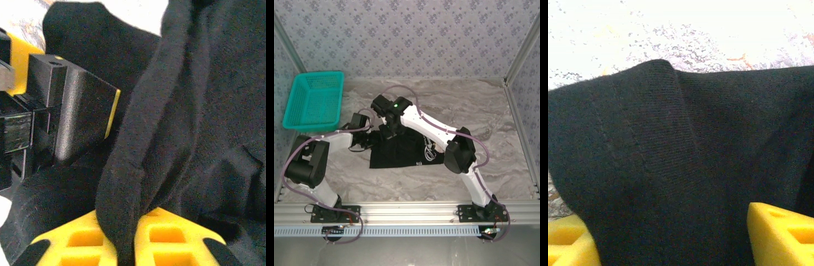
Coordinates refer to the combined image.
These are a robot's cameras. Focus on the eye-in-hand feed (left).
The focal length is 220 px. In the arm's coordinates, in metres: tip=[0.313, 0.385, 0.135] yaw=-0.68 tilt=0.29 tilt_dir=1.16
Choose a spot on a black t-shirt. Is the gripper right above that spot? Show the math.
Black t-shirt: pixel (222, 111)
Spot straight below the gripper: (133, 154)
Offset right in the picture ≈ 0.041 m
Offset up in the picture ≈ 0.043 m
Picture right, in the arm's axes = (cos(yaw), sin(yaw)) = (cos(-0.68), sin(-0.68)) = (0.778, -0.629)
Picture up, in the arm's axes = (-sin(yaw), cos(yaw)) = (0.629, 0.778)
Move = offset right × picture right + offset up × picture up = 0.041 × (0.778, -0.629) + 0.043 × (0.629, 0.778) = (0.059, 0.008) m
Target = tip + move = (0.313, 0.385) + (0.059, 0.008) = (0.372, 0.393) m
Distance to move = √(0.059² + 0.008²) = 0.060 m
Lined up (within 0.02 m)? 0.060 ≥ 0.02, so no
